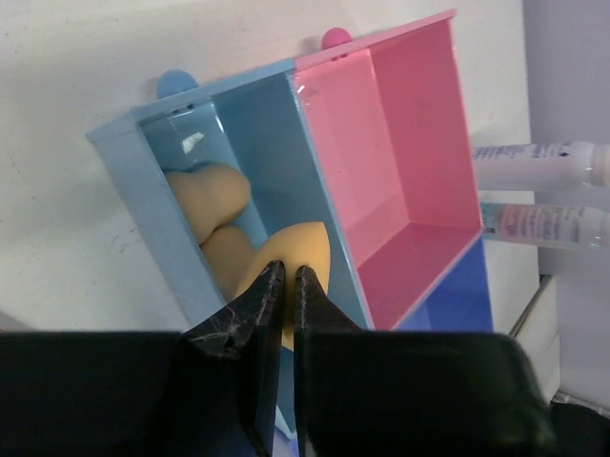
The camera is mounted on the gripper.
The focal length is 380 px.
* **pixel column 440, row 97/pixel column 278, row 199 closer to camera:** Pixel column 278, row 199
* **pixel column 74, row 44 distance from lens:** 171 mm
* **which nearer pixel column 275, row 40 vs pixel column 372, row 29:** Pixel column 275, row 40
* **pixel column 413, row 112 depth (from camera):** 297 mm
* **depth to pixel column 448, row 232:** 316 mm
